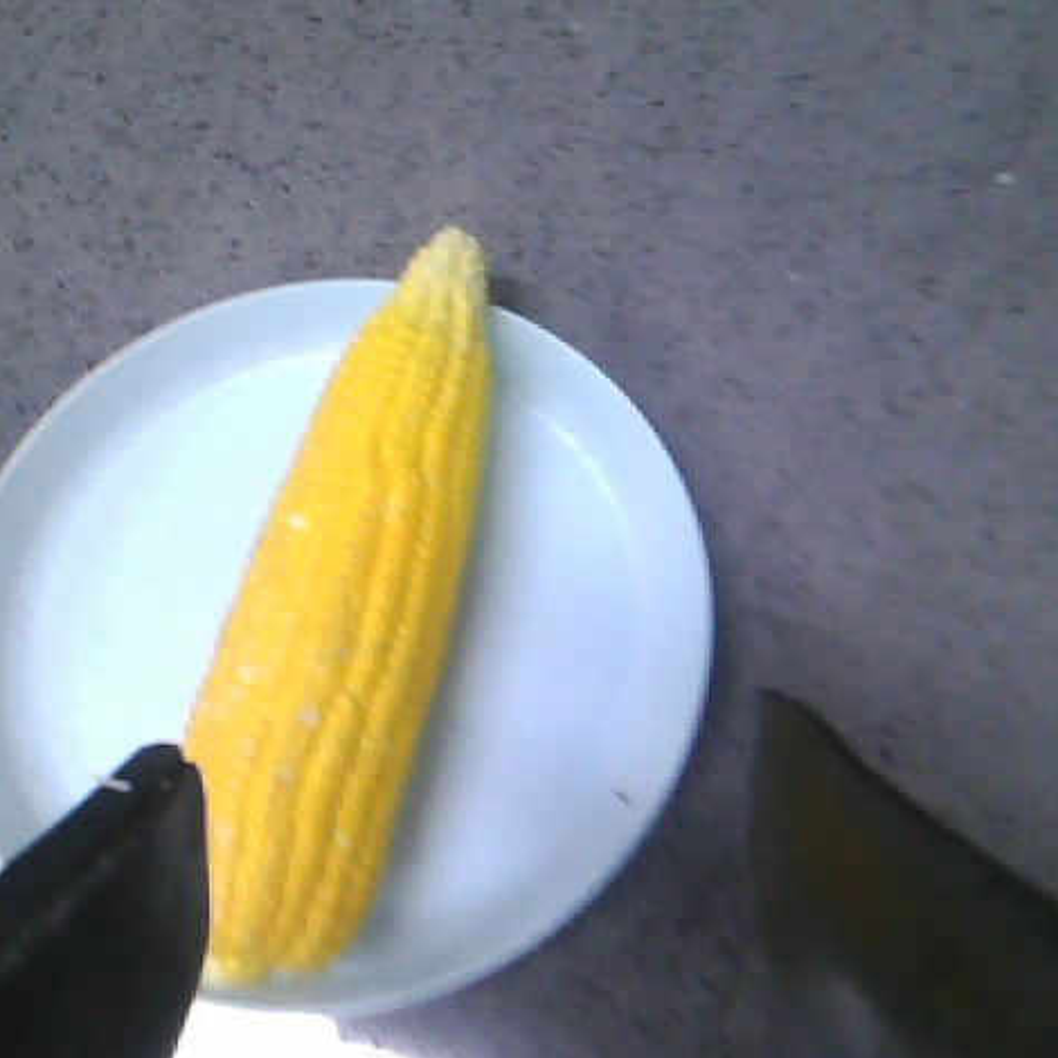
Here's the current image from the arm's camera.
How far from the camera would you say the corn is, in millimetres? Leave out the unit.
235
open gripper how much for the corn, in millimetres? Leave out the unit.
47
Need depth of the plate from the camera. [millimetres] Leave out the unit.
278
